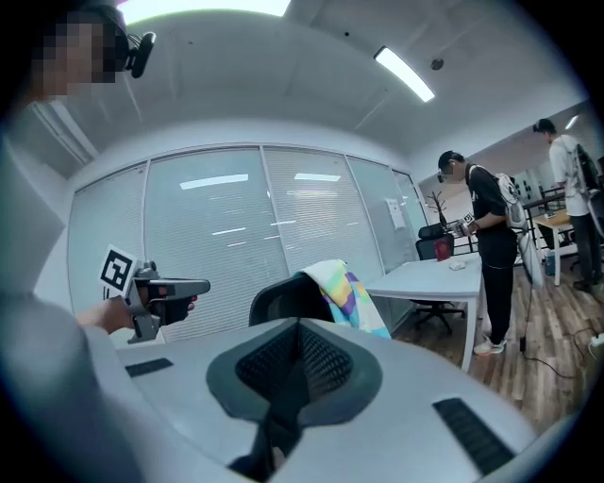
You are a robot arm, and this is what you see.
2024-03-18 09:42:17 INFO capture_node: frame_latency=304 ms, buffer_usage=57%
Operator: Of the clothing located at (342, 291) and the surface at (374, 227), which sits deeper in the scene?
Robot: the surface at (374, 227)
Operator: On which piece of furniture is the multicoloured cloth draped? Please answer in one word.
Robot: Chair
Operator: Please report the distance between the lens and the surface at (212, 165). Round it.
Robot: Its depth is about 100 centimetres.
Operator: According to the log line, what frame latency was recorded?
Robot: 304 ms
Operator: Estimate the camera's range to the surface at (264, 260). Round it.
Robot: About 105 centimetres from the camera.
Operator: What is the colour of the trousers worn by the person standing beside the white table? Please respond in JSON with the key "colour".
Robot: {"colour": "black"}
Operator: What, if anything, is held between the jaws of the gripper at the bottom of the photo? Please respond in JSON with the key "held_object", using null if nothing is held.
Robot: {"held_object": null}
